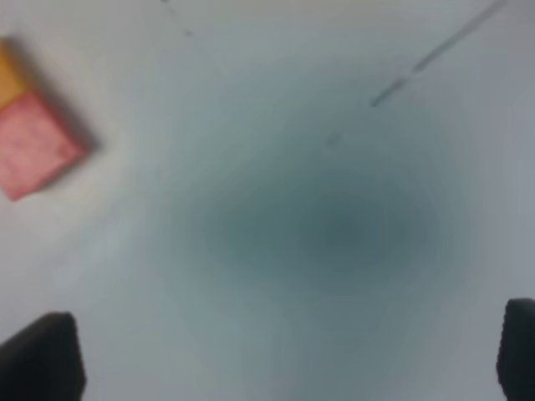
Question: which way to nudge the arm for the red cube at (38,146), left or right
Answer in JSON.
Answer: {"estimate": "left"}

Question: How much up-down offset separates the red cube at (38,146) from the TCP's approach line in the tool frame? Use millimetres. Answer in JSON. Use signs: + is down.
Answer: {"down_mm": -3}

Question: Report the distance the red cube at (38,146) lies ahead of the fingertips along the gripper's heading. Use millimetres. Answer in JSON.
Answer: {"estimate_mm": 148}

